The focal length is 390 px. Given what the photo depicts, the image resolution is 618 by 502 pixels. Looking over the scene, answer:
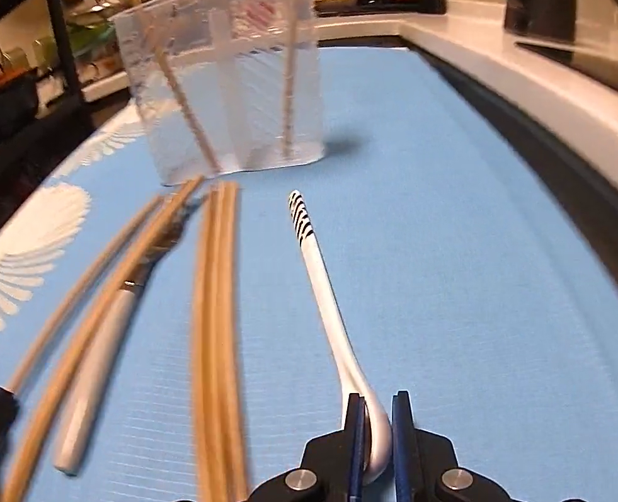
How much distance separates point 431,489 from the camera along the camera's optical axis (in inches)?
2.67

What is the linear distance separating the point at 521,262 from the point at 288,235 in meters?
0.13

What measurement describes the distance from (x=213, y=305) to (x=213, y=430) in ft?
0.21

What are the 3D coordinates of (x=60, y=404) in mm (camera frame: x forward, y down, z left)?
(148, 65, 124)

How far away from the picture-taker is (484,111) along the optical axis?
365 mm

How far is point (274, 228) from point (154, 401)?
120mm

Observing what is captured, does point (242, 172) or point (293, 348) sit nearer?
point (293, 348)

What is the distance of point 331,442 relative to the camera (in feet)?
0.29

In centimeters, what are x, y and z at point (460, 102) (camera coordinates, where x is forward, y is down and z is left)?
(37.6, -16.6, -15.6)

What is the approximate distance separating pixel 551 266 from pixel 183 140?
0.27 m

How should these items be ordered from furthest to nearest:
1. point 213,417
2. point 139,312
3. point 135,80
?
point 135,80 > point 139,312 > point 213,417

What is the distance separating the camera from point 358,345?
0.497 ft

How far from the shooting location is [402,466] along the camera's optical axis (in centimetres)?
7.7

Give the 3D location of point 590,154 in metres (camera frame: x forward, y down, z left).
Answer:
(0.215, -0.078, -0.192)

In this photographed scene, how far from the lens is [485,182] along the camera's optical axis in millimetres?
237

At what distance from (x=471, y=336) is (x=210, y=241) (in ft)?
0.50

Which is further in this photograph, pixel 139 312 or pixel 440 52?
pixel 440 52

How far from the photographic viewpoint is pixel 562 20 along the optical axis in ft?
1.73

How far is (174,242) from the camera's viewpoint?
231 mm

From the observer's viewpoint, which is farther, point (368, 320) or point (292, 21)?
point (292, 21)

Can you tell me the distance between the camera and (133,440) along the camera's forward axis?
0.13m

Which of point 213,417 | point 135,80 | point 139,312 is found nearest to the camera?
point 213,417

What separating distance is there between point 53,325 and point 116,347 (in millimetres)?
69
